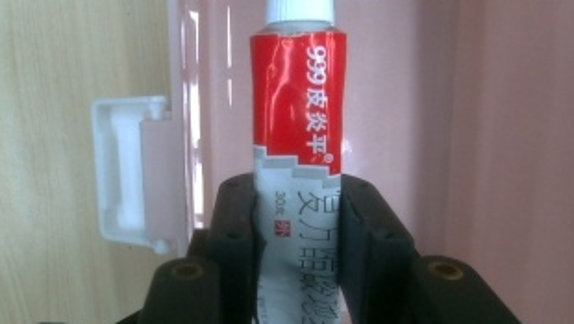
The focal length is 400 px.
### Which one is deeper in the image, the surface at (167, 280) or the surface at (136, 13)?
the surface at (136, 13)

### what depth is the surface at (219, 76) at
9.0 inches

### Work out which of the surface at (495, 306) and the surface at (567, 13) is closer to the camera.
the surface at (495, 306)

